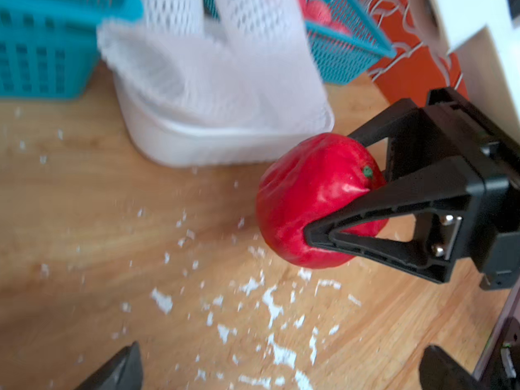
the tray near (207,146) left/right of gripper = left
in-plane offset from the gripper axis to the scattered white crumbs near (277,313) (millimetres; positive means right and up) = (-5, -114)
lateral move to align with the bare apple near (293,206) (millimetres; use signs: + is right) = 6
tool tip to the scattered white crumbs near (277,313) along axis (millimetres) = 123
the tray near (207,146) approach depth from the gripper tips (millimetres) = 189
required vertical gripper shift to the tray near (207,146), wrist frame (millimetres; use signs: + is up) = 14
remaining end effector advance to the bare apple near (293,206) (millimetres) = 89
